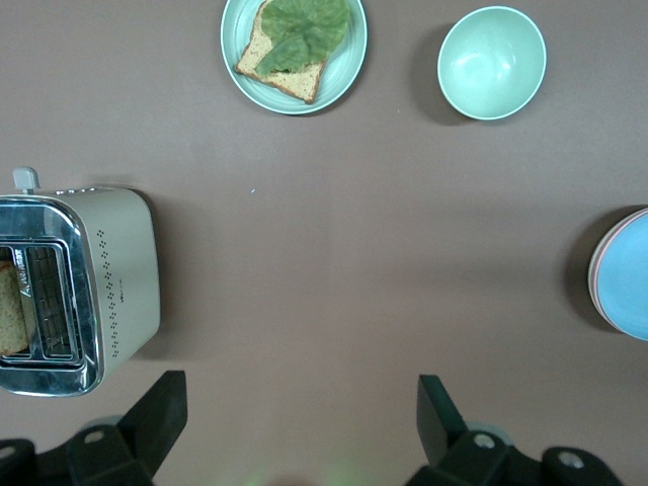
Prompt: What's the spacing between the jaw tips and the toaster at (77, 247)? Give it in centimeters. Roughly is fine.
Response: About 39 centimeters.

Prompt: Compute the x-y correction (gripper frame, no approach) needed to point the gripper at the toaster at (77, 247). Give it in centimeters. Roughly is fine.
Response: Left: 27 centimeters and up: 4 centimeters.

